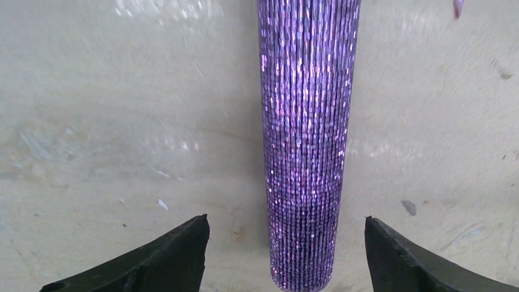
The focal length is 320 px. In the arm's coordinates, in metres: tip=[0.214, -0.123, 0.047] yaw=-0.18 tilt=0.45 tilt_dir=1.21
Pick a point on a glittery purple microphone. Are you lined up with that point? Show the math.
Glittery purple microphone: at (308, 17)
Spot straight below the gripper: (286, 221)
Gap right in the picture ≈ 0.007 m
Gap up in the picture ≈ 0.086 m
Picture right, in the arm's axes = (cos(yaw), sin(yaw)) = (cos(-0.18), sin(-0.18)) = (0.984, -0.179)
Picture up, in the arm's axes = (-sin(yaw), cos(yaw)) = (0.179, 0.984)
Move = gap right × picture right + gap up × picture up = 0.007 × (0.984, -0.179) + 0.086 × (0.179, 0.984) = (0.022, 0.083) m
Goal = tip + move = (0.214, -0.123) + (0.022, 0.083) = (0.236, -0.040) m
Length of the move = √(0.022² + 0.083²) = 0.086 m
Lined up (within 0.02 m)? 0.086 ≥ 0.02, so no
